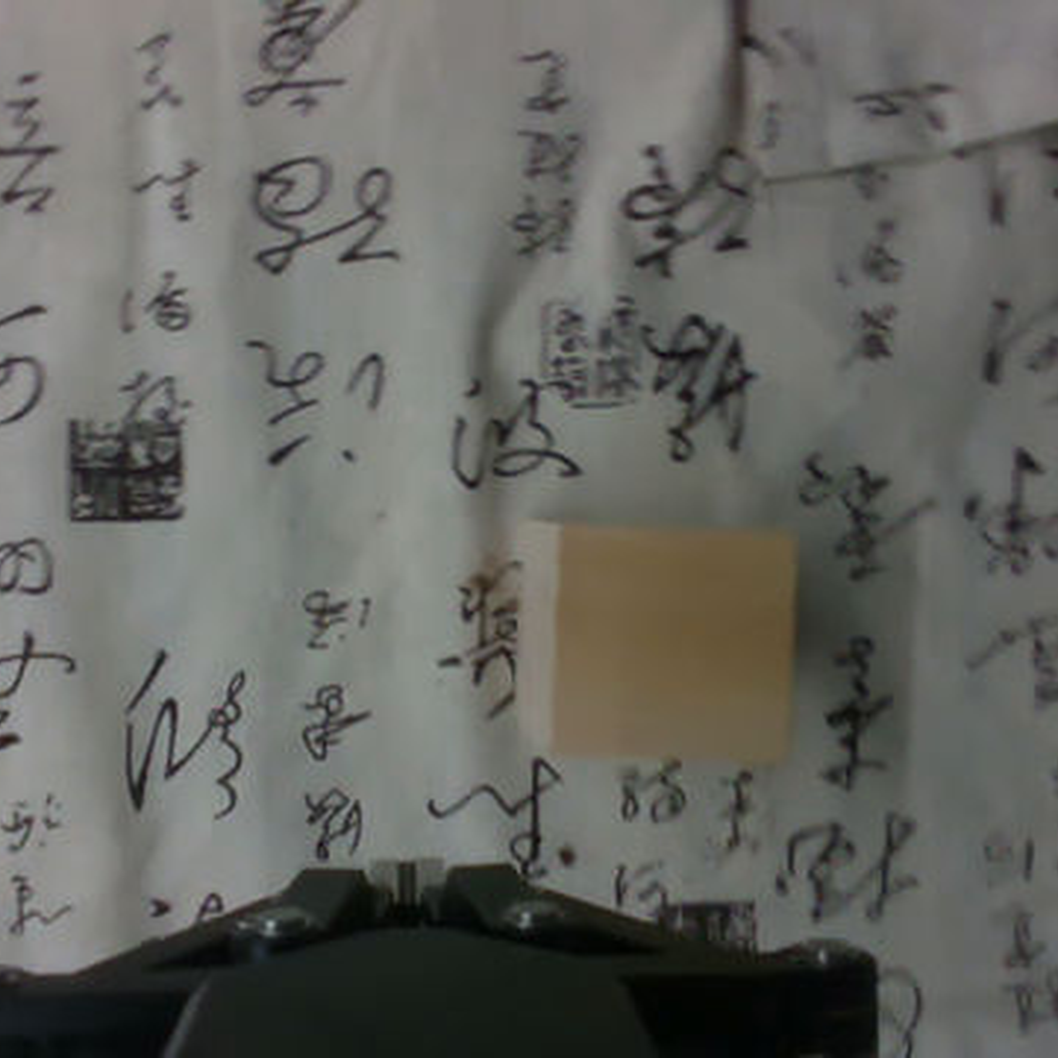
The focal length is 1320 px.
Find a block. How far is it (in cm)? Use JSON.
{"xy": [653, 603], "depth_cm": 32.6}
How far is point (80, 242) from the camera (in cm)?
36.6
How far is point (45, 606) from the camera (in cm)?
36.7
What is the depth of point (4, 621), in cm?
36.7
